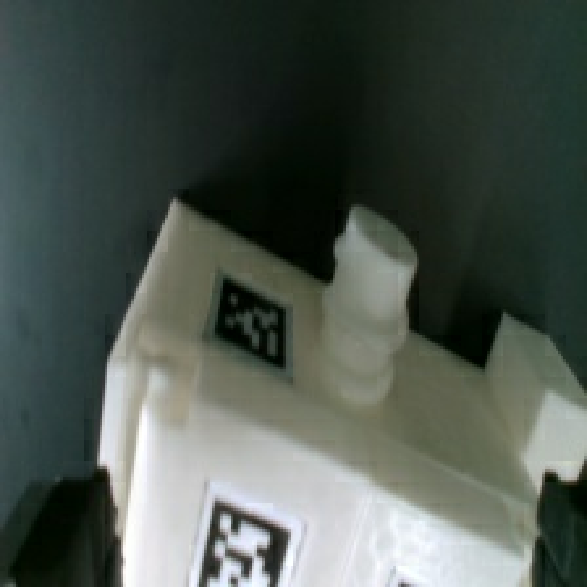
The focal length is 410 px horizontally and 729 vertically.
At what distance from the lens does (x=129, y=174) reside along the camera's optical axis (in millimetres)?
139

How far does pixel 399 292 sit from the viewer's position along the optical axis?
11.0cm

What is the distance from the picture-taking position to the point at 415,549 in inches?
4.17

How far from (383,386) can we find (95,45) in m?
0.10

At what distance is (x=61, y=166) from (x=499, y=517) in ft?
0.48

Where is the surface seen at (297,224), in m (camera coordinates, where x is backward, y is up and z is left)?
(-0.144, 0.013, 0.000)

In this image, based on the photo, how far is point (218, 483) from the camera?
100 millimetres

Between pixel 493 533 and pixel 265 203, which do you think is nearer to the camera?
pixel 493 533

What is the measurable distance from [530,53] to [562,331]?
0.06m

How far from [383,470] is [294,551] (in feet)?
0.08

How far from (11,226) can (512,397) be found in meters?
0.17

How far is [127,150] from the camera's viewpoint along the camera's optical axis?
137mm

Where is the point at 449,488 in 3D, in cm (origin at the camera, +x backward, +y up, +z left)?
(-10.8, -2.9, -4.0)

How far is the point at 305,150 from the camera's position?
0.453 feet

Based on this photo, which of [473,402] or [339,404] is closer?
[339,404]

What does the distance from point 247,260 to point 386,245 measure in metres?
0.05

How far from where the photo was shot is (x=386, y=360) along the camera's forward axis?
0.376 ft

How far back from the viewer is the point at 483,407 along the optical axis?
0.14 meters

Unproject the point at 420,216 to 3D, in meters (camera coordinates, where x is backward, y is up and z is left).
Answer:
(-0.145, 0.014, -0.043)

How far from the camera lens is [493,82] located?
0.13 meters

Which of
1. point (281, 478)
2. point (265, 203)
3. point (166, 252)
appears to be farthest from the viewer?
point (265, 203)

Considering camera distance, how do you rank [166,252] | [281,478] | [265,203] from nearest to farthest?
[281,478], [166,252], [265,203]

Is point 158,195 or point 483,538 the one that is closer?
point 483,538
